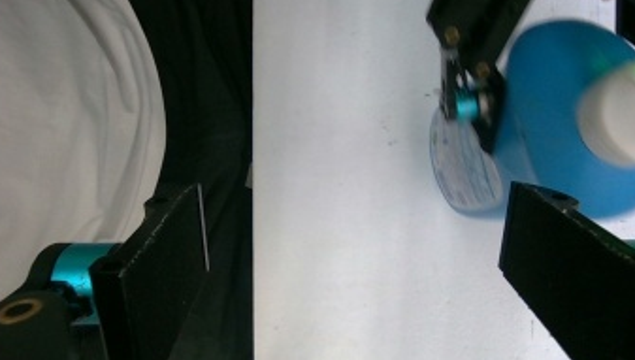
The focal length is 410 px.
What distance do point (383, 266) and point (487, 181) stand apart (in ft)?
0.53

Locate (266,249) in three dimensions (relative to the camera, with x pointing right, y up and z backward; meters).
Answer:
(-0.046, -0.063, -0.367)

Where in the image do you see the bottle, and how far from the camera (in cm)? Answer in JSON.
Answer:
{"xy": [560, 127], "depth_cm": 15.5}

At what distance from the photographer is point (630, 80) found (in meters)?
0.13

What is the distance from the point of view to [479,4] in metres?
0.15

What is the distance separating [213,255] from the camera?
378mm

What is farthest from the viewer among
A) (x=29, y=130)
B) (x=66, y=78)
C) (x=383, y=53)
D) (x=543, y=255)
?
(x=383, y=53)

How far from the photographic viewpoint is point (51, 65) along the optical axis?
0.813ft

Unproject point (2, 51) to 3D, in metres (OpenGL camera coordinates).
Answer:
(-0.173, 0.070, -0.220)

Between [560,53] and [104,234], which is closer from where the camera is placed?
[560,53]

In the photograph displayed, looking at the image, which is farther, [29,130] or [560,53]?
[29,130]

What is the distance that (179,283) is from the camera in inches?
3.34

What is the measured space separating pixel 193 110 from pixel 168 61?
49 mm

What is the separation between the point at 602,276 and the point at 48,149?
278 millimetres

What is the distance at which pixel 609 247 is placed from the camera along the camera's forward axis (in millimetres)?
70

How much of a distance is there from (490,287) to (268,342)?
20.0cm

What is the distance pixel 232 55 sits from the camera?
1.263ft

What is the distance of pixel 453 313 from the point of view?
0.35 m
